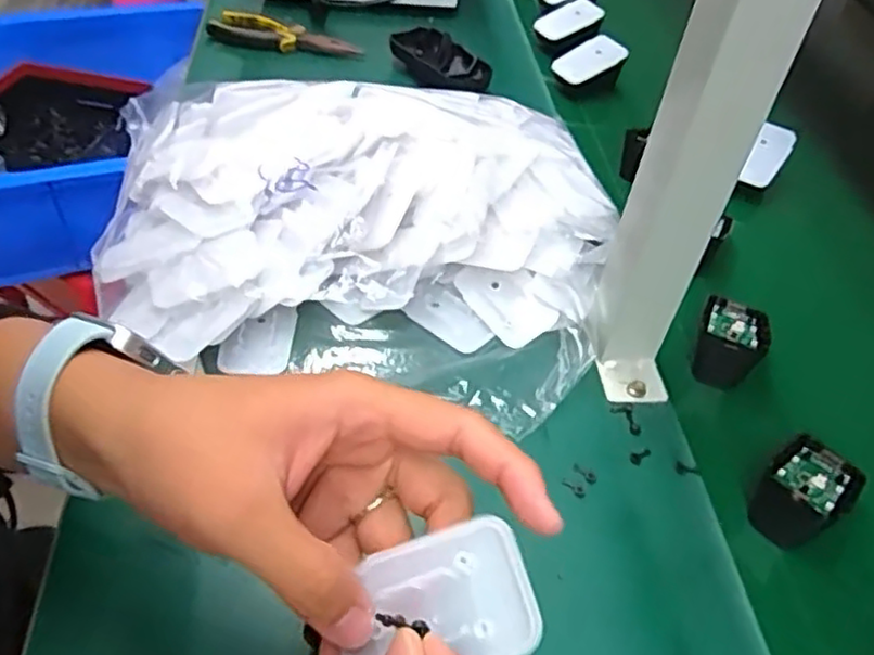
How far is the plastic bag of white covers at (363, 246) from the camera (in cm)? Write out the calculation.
Endpoints: (94, 246), (593, 353)
Physical span ≈ 35.1 cm
Span in the image = √((593 − 94)² + (353 − 246)²) = 510 px
Focal length ≈ 730 px
Distance = focal length × physical span / span in the image = 730 × 35.1 / 510 = 50.2 cm
